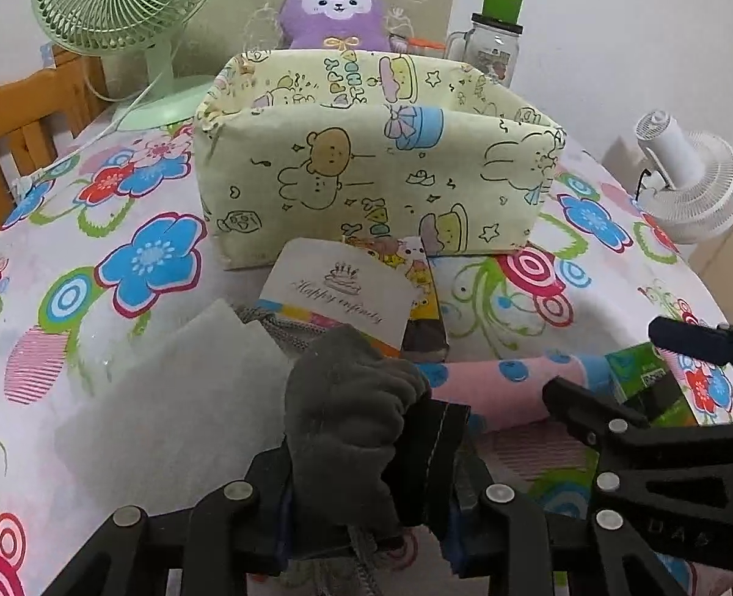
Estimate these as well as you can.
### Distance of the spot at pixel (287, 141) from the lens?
5.9 in

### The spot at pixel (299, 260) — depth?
6.4 in

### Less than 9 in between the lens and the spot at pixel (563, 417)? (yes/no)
yes

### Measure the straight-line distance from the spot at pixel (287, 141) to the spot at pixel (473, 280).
5.5 in

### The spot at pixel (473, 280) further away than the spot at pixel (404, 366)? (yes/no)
yes

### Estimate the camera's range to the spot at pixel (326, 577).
4.4 in

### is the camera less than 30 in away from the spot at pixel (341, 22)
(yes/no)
yes

